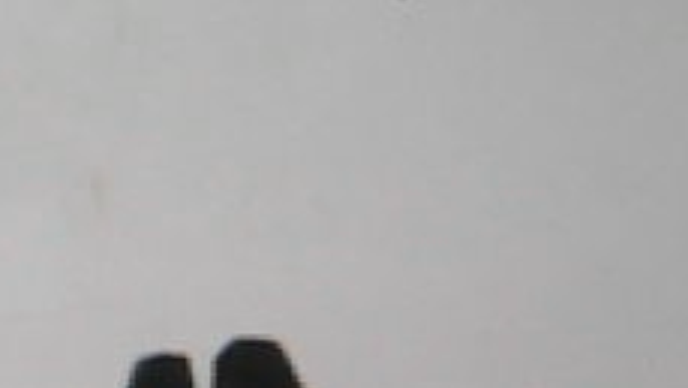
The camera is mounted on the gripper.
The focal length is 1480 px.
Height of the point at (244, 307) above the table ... 0.00m
